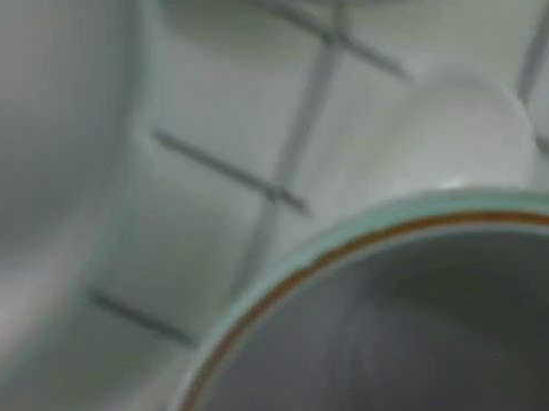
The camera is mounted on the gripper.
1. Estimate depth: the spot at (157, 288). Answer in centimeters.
24.5 cm.
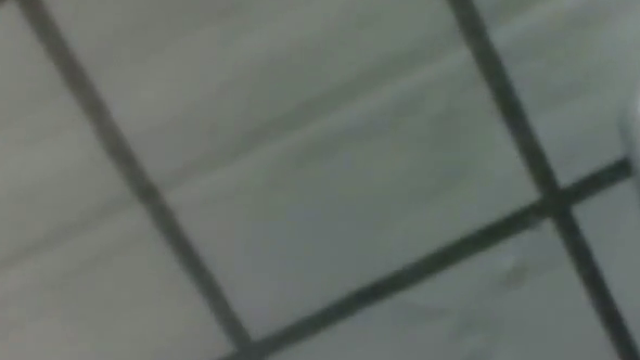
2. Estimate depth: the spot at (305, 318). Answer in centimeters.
11.5 cm.
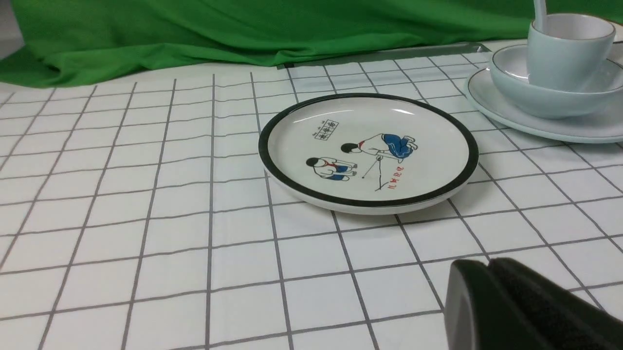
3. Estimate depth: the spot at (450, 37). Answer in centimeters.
63.1 cm.
